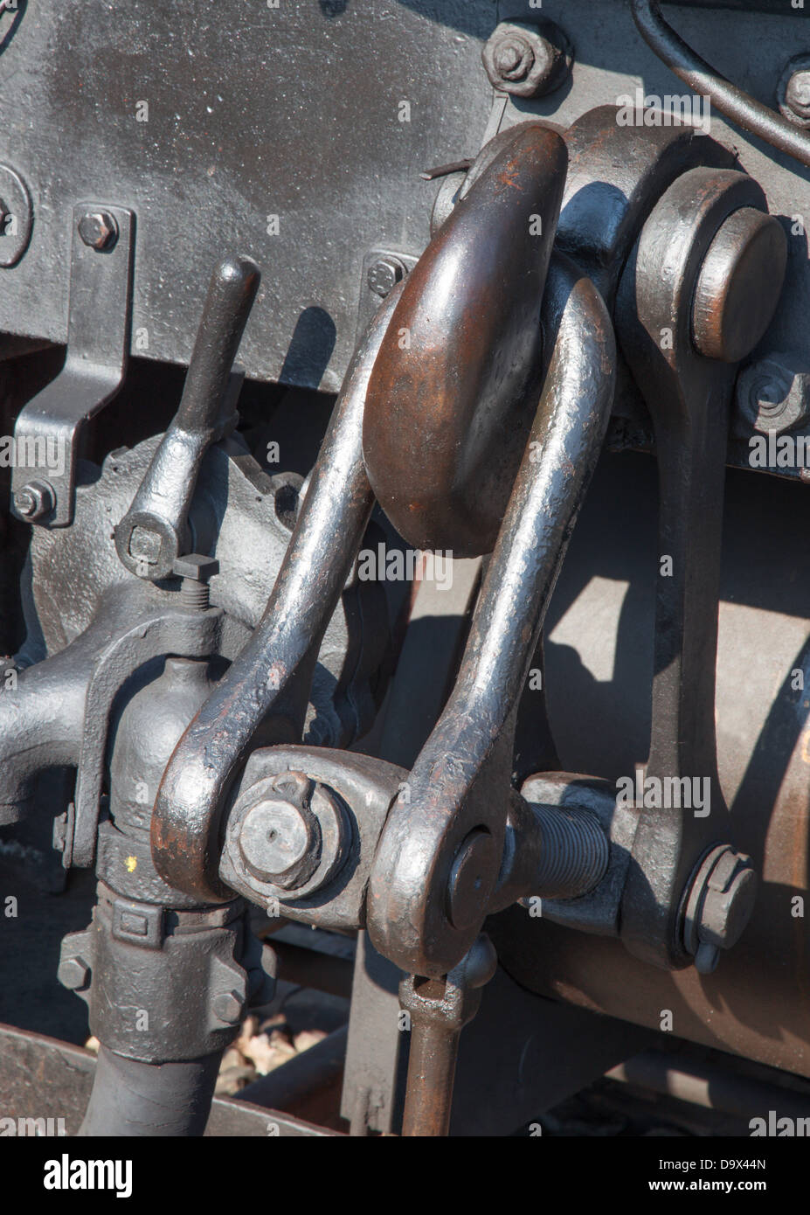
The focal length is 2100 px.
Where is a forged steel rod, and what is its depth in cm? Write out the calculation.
Position in the image: (495, 659)
Opposite edges: (407, 969), (591, 284)
Size in pixels = sqrt((591 - 407)^2 + (969 - 284)^2) = 709 px
Real size: about 31.7 cm
Depth = focal length * real size / size in pixels = 2100 * 31.7 / 709 = 93.9 cm
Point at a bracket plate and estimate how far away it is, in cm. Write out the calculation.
Position in the image: (79, 371)
Opposite edges: (35, 522), (123, 208)
Size in pixels = sqrt((123 - 35)^2 + (522 - 208)^2) = 326 px
Real size: about 18.8 cm
Depth = focal length * real size / size in pixels = 2100 * 18.8 / 326 = 121.1 cm
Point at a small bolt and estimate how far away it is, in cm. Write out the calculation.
Position in the image: (718, 906)
Opposite edges: (700, 972), (734, 850)
Size in pixels = sqrt((734 - 700)^2 + (972 - 850)^2) = 127 px
Real size: about 6.7 cm
Depth = focal length * real size / size in pixels = 2100 * 6.7 / 127 = 110.8 cm
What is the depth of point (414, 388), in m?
0.934
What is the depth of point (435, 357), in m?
0.928
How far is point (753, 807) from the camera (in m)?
1.164
